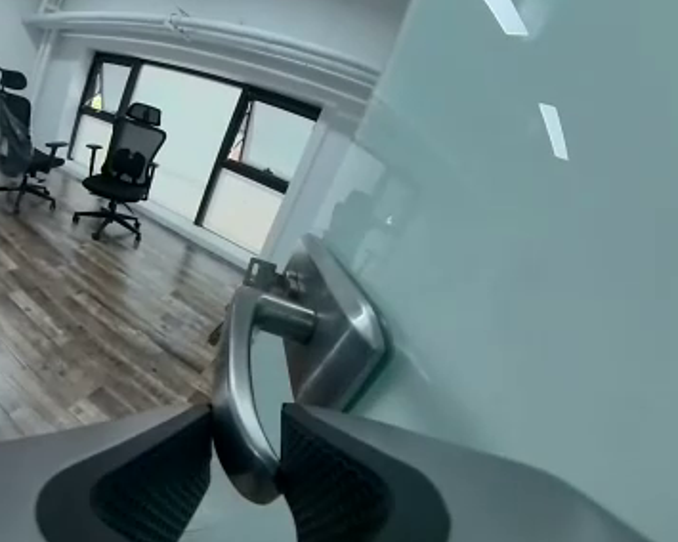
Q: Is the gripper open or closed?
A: The gripper is partly closed, with its fingers around the metal handle.
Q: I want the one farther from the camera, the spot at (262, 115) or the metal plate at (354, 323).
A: That would be the spot at (262, 115).
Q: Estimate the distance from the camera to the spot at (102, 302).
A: About 1.22 m from the camera.
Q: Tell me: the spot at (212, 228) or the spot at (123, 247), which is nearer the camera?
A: The spot at (123, 247) is nearer.
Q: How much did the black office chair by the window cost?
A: Can't tell from the photo
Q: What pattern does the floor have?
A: Woodgrain
